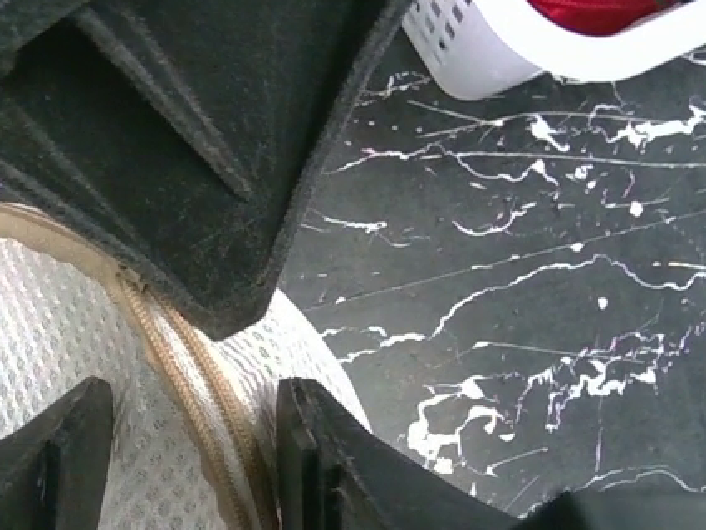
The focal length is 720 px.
With the surface at (x=238, y=88) set to zero depth, the surface at (x=515, y=459) sits at 20.2 centimeters.
Going straight from the surface at (x=193, y=361) to the surface at (x=515, y=459) covers 20.9 centimeters.
Depth comparison of the surface at (x=515, y=313) and the surface at (x=117, y=45): the farther is the surface at (x=515, y=313).
Between the surface at (x=10, y=133) and the surface at (x=193, y=361), the nearer to the camera turns out to be the surface at (x=10, y=133).
In this image, the depth of the surface at (x=103, y=220) is roughly 10.7 centimeters.
Measured point to point, the surface at (x=238, y=88) and the surface at (x=103, y=220) are 2.9 centimeters apart.
